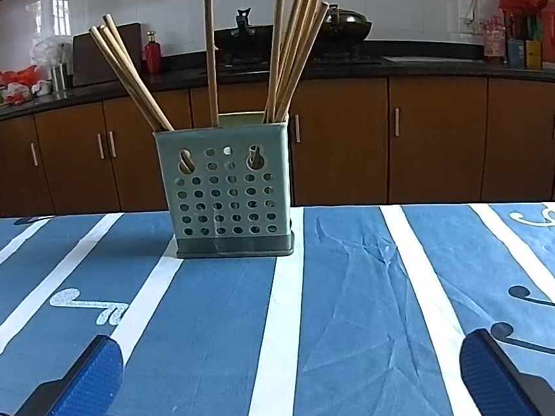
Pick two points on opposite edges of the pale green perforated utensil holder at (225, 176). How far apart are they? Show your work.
Physical span: about 12.8 cm
Opposite edges: (164, 188), (289, 182)
Span in pixels = sqrt((289 - 164)^2 + (188 - 182)^2) = 125 px
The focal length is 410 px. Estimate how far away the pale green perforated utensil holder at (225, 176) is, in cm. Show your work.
Distance from the camera = focal length * physical span / span in pixels = 410 * 12.8 / 125 = 42.0 cm
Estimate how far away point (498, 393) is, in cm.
8.6
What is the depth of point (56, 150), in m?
1.550
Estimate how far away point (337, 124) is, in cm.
149.4
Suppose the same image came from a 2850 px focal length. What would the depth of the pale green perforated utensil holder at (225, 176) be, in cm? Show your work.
Distance from the camera = focal length * physical span / span in pixels = 2850 * 12.8 / 125 = 291.8 cm
